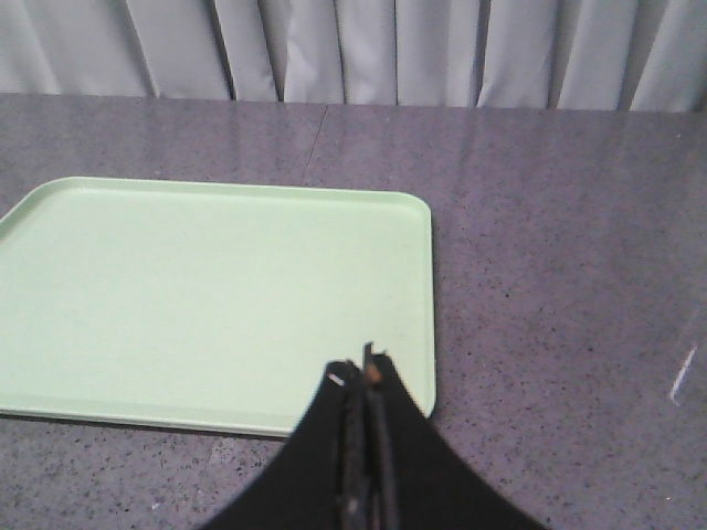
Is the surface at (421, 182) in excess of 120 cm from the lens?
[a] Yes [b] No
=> [b] No
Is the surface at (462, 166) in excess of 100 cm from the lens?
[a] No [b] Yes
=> [a] No
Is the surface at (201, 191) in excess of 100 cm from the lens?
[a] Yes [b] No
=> [b] No
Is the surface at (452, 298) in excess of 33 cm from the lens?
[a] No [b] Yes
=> [b] Yes
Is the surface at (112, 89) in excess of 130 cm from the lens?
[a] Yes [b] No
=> [b] No
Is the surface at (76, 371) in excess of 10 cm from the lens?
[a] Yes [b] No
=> [a] Yes
